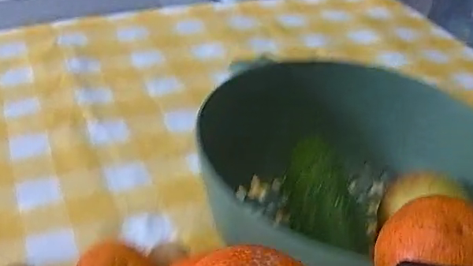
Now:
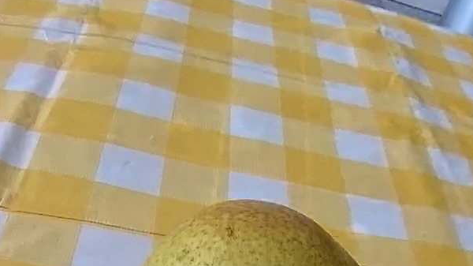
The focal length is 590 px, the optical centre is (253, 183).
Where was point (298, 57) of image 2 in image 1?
out of view
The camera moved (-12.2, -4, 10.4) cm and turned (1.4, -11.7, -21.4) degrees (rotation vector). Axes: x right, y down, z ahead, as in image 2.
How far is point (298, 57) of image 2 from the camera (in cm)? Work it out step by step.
Match in image 1: out of view, so can't triangulate
Depth ≈ 39.5 cm
